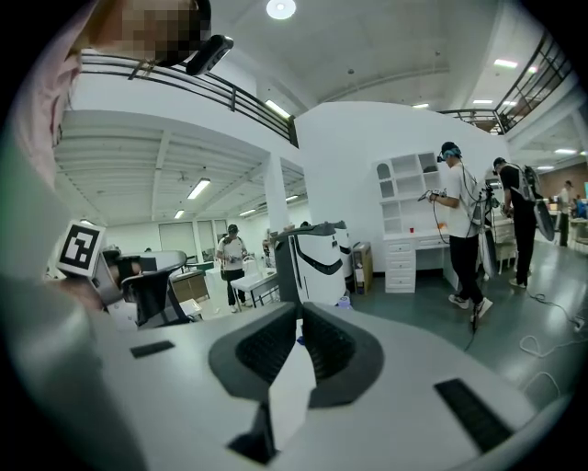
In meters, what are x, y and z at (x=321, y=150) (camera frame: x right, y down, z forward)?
(0.406, -1.613, 2.428)

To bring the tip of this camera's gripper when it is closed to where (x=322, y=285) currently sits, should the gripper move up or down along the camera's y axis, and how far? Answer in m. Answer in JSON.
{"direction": "down", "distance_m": 0.436}

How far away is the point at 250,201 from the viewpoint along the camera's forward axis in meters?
5.08

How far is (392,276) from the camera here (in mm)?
1533

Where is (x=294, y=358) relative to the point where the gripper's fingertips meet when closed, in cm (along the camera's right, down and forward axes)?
(-1.1, 34.3, 24.3)

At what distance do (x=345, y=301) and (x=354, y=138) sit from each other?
2.63m

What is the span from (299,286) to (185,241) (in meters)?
5.62

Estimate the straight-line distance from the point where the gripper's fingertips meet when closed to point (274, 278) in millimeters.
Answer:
1828

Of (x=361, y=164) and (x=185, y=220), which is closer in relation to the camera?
(x=361, y=164)

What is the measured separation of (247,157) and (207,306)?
10.427 feet

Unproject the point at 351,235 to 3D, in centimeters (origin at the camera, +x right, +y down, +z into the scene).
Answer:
(88.2, 2.6, 229.1)

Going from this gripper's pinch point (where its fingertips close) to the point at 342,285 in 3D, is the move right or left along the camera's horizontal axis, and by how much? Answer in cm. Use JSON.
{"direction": "right", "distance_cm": 46.8}

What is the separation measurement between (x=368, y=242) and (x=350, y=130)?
78.42 inches

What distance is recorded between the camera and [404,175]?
159.6cm

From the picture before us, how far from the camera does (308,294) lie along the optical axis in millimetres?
1277

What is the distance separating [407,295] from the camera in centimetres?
137.8

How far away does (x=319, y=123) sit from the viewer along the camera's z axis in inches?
93.10

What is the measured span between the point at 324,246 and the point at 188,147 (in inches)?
95.64

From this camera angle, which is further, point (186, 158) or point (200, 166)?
point (200, 166)

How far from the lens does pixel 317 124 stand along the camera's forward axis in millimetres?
2392

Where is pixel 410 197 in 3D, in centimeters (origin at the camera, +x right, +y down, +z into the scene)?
(153.0, -50.4, 159.0)

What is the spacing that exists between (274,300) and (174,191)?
3520 millimetres

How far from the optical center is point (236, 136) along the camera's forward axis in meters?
1.47

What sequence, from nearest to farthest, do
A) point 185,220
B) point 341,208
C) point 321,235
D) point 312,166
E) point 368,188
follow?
point 321,235 → point 368,188 → point 341,208 → point 312,166 → point 185,220

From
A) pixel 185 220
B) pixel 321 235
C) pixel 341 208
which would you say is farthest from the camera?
pixel 185 220

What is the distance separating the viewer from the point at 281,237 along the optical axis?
1429 mm
